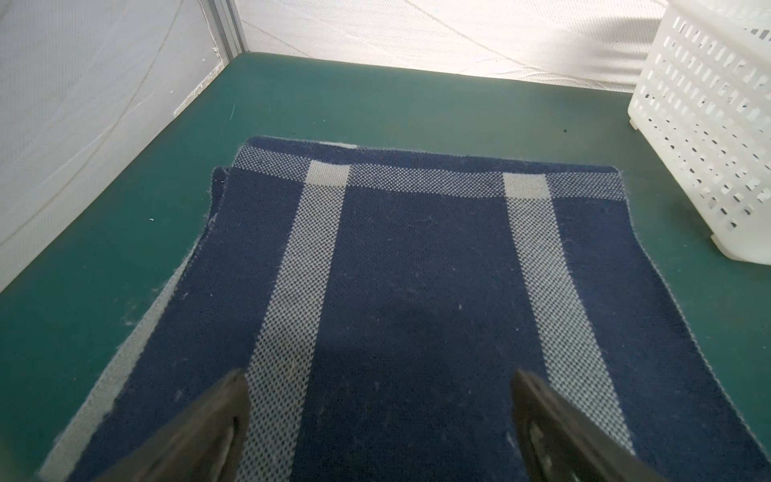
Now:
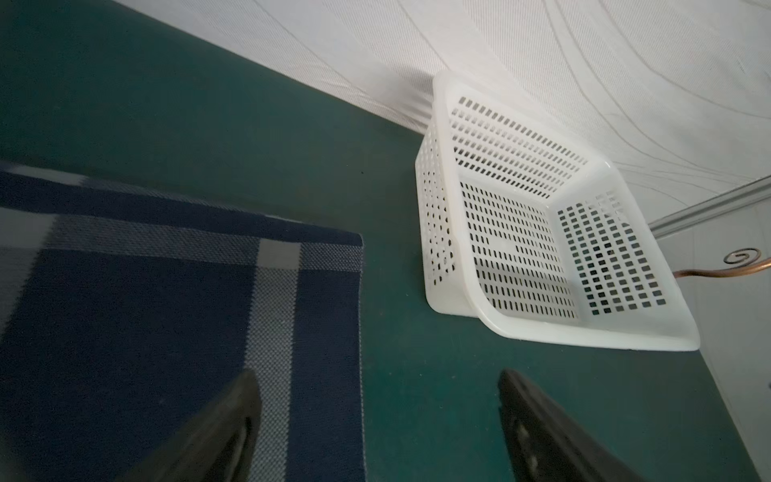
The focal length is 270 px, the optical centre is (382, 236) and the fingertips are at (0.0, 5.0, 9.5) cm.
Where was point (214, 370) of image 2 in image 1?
[497, 287]
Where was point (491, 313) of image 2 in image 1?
out of view
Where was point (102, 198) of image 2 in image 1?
[373, 153]
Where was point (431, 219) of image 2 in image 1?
[693, 152]
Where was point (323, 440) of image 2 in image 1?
[661, 389]
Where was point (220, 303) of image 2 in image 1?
[483, 229]
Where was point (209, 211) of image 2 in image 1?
[450, 155]
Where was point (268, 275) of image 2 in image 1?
[521, 204]
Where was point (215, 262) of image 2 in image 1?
[465, 197]
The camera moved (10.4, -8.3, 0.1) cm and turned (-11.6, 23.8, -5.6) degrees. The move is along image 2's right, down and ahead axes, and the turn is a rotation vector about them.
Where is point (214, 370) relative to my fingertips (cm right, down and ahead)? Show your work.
Match in image 1: (497, 287)
Lens distortion: small
Without the rotation = (497, 287) rotated by (11.6, -23.8, 5.6) degrees = (375, 234)
Shift in x = 375 − 214 = 161 px
Pixels from centre = 375 − 382 = -7 px
Depth = (focal length × move right − pixels from centre × move ahead) / shift = (270 × 10.4 − (-7) × 0.1) / 161 = (2808 − (-0.7)) / 161 = 2808.7 / 161 = 17.4 cm
Right of the camera ≈ -10.8 cm
Down from the camera ≈ 8.1 cm
From the fingertips = (right, down, depth) − fingertips = (-10.8, 8.1, 17.4) − (0.0, 5.0, 9.5) = (-10.8, 3.1, 7.9) cm
Is that point where the fingertips would close? no
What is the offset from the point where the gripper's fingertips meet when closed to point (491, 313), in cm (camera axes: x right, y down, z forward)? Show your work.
Match in image 1: out of view, so can't triangulate
Depth ≈ 18.1 cm
Right of the camera ≈ 7.3 cm
Down from the camera ≈ 4.8 cm
From the fingertips = (right, down, depth) − fingertips = (7.3, 4.8, 18.1) − (0.0, 5.0, 9.5) = (7.3, -0.2, 8.6) cm
Is that point where the fingertips would close? no
